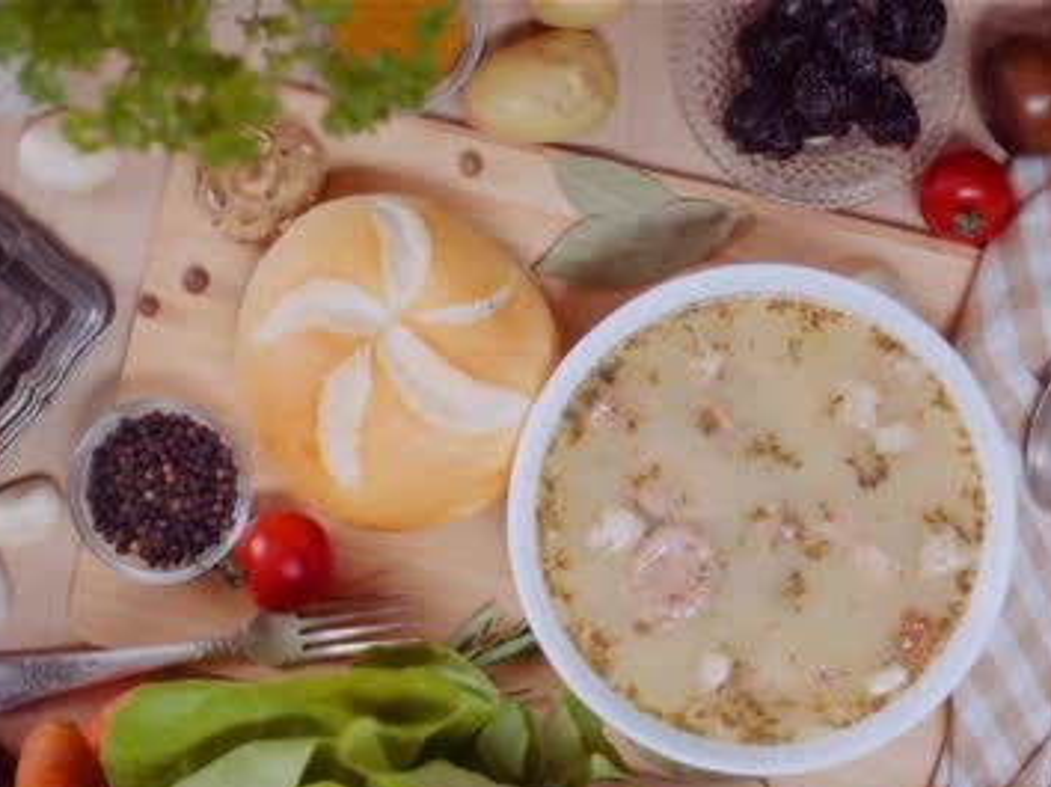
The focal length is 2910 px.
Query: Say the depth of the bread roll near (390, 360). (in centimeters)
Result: It's roughly 102.7 cm from the lens.
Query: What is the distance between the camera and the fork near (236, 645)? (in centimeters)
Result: About 106.5 cm.
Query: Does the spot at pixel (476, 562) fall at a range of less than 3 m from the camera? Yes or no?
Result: yes
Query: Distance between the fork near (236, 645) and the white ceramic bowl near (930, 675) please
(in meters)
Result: They're about 0.253 m apart.
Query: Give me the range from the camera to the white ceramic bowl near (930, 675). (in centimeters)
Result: I'd estimate 105.1 cm.
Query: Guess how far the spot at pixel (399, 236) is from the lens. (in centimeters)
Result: 103.4 cm or so.
